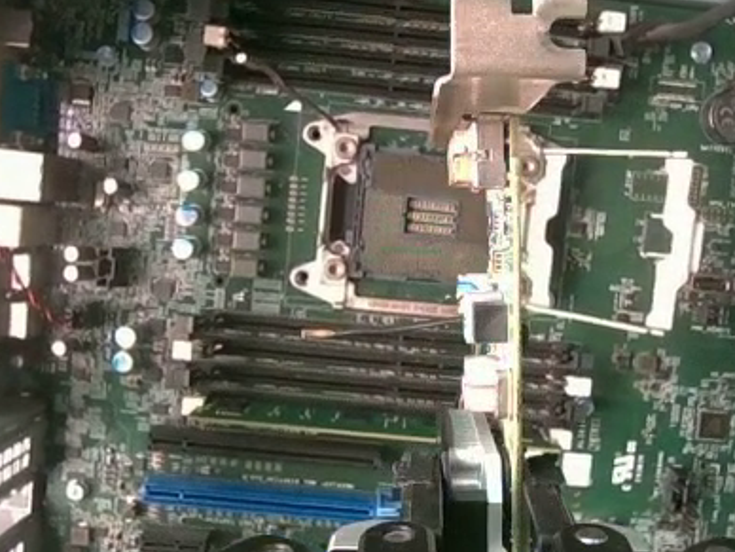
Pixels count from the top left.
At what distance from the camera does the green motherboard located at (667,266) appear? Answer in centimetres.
Around 23.7 centimeters.
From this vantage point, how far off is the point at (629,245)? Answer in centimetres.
Around 28.5 centimeters.
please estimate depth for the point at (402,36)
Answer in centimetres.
Around 28.2 centimeters.
